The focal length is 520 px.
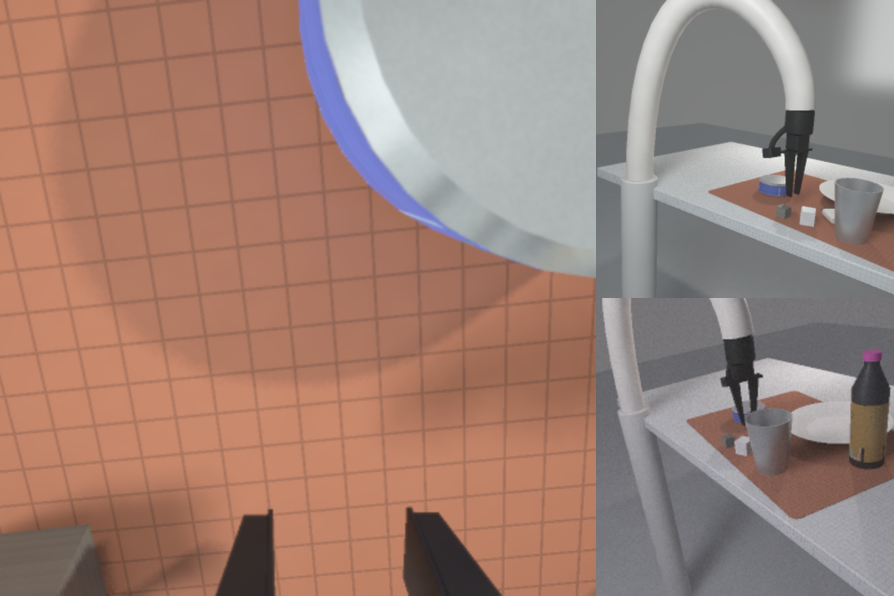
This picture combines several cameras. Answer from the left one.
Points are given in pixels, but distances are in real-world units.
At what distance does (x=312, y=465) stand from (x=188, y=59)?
8.6 centimetres

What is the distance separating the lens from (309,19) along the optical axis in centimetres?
7.4

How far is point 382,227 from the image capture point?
0.102m

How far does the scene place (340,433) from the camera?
0.371 ft

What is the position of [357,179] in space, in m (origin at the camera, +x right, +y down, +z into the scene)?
(0.011, -0.023, 0.099)

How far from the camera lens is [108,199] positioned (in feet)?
0.318

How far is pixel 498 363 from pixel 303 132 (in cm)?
6.2

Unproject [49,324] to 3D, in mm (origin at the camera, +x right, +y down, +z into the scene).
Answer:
(-51, 6, 103)

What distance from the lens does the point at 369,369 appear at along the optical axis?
11.0 cm

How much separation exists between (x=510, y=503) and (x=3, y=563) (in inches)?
4.35

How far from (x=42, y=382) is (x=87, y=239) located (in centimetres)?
3.2

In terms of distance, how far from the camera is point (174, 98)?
0.093 metres

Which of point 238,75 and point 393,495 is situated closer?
point 238,75

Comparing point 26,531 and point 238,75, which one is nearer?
point 238,75

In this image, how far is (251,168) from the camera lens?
0.320ft

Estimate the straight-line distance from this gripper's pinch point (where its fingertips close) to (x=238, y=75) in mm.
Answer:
84

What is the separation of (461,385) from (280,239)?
0.162ft

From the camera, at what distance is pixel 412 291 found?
106 mm

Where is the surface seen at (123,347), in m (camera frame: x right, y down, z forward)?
(-0.036, 0.010, 0.105)

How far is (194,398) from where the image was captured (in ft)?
0.357

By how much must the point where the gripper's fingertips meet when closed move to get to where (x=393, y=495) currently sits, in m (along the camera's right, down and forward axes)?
(0.014, 0.003, 0.030)

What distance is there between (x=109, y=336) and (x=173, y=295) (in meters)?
0.016
